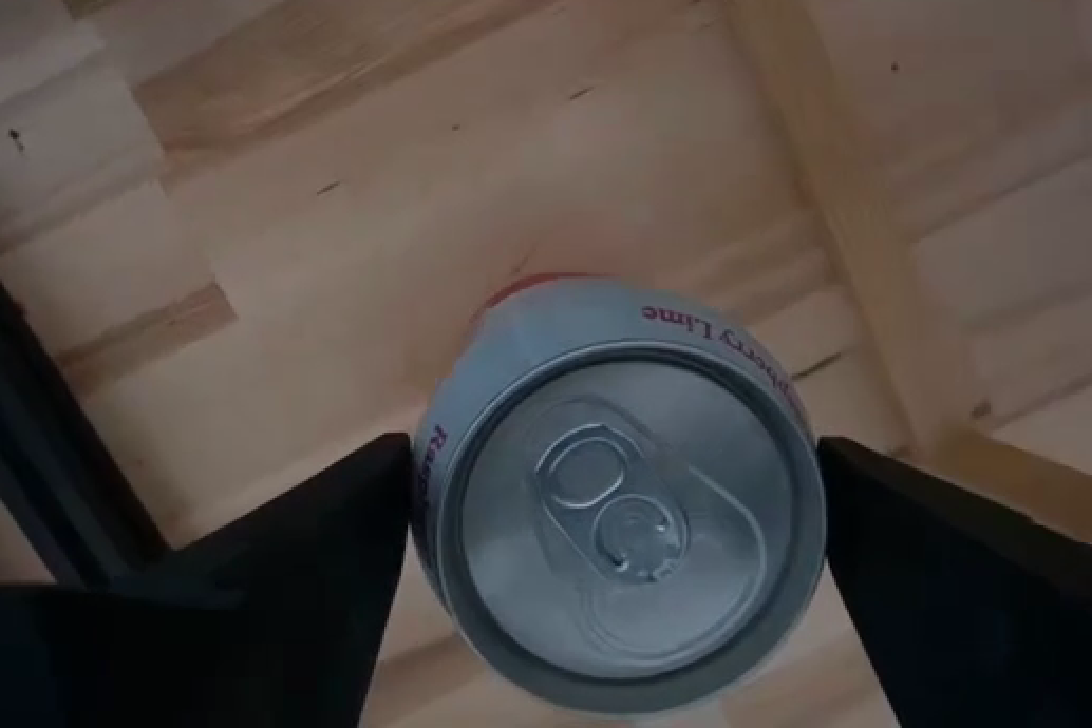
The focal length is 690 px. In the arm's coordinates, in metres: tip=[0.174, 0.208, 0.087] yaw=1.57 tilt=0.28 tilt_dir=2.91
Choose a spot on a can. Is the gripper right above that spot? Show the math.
Can: pixel (622, 503)
Where the gripper would land: (621, 473)
Error right in the picture ≈ -0.002 m
Error up in the picture ≈ 0.000 m
Picture right, in the arm's axes = (cos(yaw), sin(yaw)) = (cos(1.57), sin(1.57)) = (0.001, 1.000)
Picture up, in the arm's axes = (-sin(yaw), cos(yaw)) = (-1.000, 0.001)
Move = error right * picture right + error up * picture up = -0.002 * (0.001, 1.000) + 0.000 * (-1.000, 0.001) = (0.000, -0.002) m
Goal = tip + move = (0.174, 0.208) + (0.000, -0.002) = (0.174, 0.206) m
Distance to move = sqrt(0.000^2 + (-0.002)^2) = 0.002 m
Lined up (within 0.02 m)? 0.002 < 0.02, so yes
